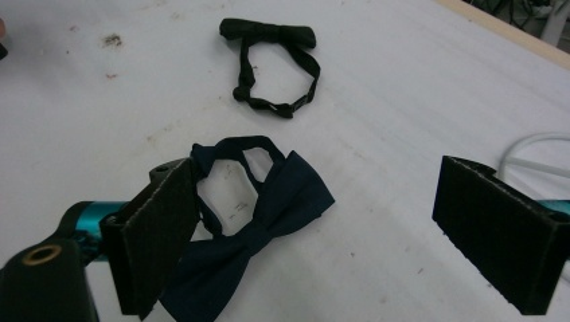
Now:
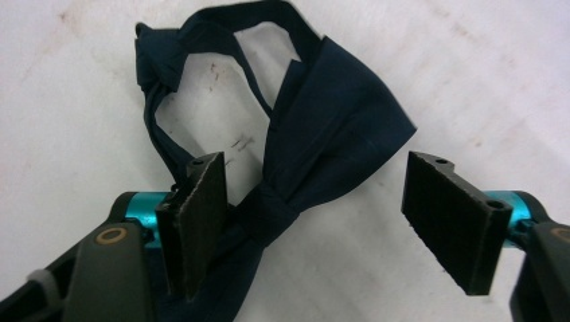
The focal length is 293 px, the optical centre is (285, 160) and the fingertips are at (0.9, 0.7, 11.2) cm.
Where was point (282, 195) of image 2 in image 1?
[265, 224]
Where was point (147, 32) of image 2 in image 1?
[198, 147]
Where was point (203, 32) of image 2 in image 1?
[226, 148]
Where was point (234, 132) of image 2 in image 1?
[237, 200]
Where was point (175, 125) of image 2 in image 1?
[204, 195]
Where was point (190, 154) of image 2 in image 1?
[211, 210]
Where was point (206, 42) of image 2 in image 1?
[226, 153]
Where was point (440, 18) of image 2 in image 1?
[347, 148]
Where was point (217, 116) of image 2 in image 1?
[227, 191]
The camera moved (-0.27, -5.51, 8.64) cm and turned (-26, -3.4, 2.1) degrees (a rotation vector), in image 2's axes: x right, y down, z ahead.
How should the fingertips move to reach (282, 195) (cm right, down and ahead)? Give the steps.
Match in image 1: (265, 224)
Lens distortion: small
Without the rotation = (265, 224) rotated by (26, 3.4, -2.1) degrees = (283, 89)
Disparity in y = 89 - 195 = -106 px
Pixels from centre = 89 - 160 = -71 px
Depth = (focal length · move down - pixels from centre · move ahead) / disparity = (293 · (-5.51) - (-71) · 8.64) / (-106) = (-1614.43 - (-613.44)) / (-106) = -1000.99 / (-106) = 9.4 cm
Right of the camera = (x - centre x) · depth / focal length = (282 - 285) · 9.4 / 293 = -0.1 cm
Down from the camera = (y - centre y) · depth / focal length = (195 - 160) · 9.4 / 293 = 1.1 cm
Offset = (right, down, depth) - fingertips = (-0.1, 1.1, 9.4) - (0.9, 0.7, 11.2) = (-1.0, 0.4, -1.8) cm
Between the fingers? yes
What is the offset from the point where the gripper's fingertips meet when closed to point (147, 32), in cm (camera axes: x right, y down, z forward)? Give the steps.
Match in image 1: (198, 147)
Lens distortion: small
Without the rotation = (198, 147) rotated by (26, 3.4, -2.1) degrees = (204, 6)
Disparity in x = 204 - 147 = 57 px
Pixels from centre = 204 - 285 = -81 px
Depth = (focal length · move right - pixels from centre · move ahead) / disparity = (293 · (-0.27) - (-81) · 8.64) / 57 = (-79.11 - (-699.84)) / 57 = 620.73 / 57 = 10.9 cm
Right of the camera = (x - centre x) · depth / focal length = (147 - 285) · 10.9 / 293 = -5.1 cm
Down from the camera = (y - centre y) · depth / focal length = (32 - 160) · 10.9 / 293 = -4.8 cm
Offset = (right, down, depth) - fingertips = (-5.1, -4.8, 10.9) - (0.9, 0.7, 11.2) = (-6.0, -5.5, -0.3) cm
Between the fingers? no
